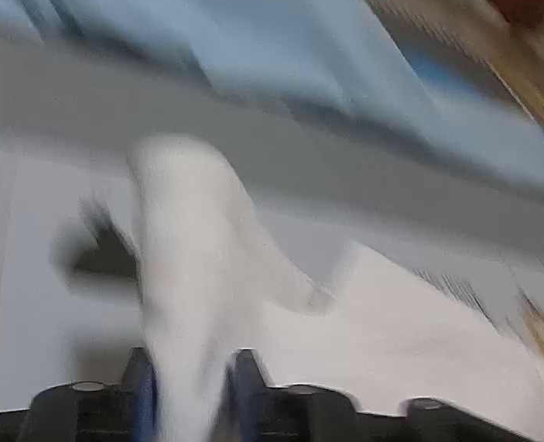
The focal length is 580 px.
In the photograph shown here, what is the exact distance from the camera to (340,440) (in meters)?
0.09

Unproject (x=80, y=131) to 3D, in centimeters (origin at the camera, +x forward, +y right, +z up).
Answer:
(42.1, -14.6, 6.9)

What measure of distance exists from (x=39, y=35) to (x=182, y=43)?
14.4 cm

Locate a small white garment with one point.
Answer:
(199, 232)

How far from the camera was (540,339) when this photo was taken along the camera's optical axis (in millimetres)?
535

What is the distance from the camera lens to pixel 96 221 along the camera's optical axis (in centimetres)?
36.2

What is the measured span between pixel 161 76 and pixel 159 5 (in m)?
0.08

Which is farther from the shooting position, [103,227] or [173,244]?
[103,227]

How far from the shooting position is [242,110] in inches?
22.46

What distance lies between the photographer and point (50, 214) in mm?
344

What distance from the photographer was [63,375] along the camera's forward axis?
0.27 m

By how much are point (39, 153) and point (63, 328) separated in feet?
0.49

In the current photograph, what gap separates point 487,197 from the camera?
0.73 meters

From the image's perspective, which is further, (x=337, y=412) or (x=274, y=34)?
(x=274, y=34)

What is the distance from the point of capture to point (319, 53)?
622 millimetres

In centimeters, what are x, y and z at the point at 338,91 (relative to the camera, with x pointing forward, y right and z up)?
(63.1, 7.6, 14.4)

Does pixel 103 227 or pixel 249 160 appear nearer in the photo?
pixel 103 227

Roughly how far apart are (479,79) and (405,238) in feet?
2.76
